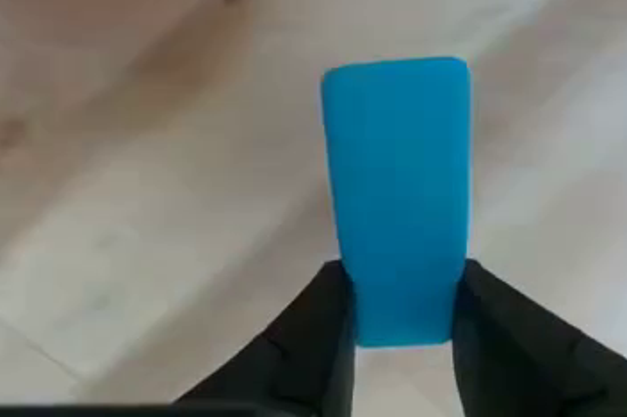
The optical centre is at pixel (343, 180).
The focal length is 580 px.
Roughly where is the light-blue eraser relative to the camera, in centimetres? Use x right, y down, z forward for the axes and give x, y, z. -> (0.8, -1.1, 8.4)
